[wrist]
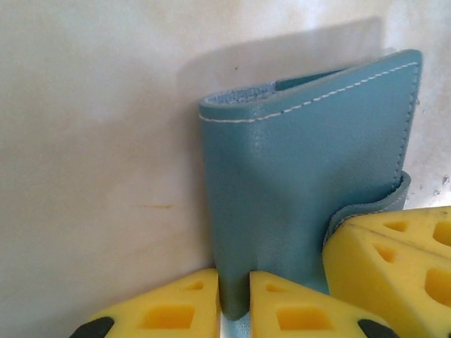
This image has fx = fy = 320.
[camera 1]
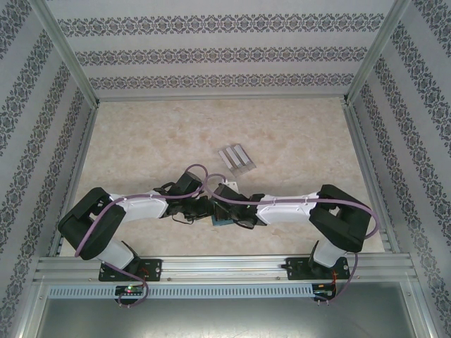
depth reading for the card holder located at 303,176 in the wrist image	8.1 cm
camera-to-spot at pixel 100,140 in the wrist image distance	6.3 cm
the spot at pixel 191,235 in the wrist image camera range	8.4 cm
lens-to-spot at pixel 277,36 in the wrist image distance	8.0 cm
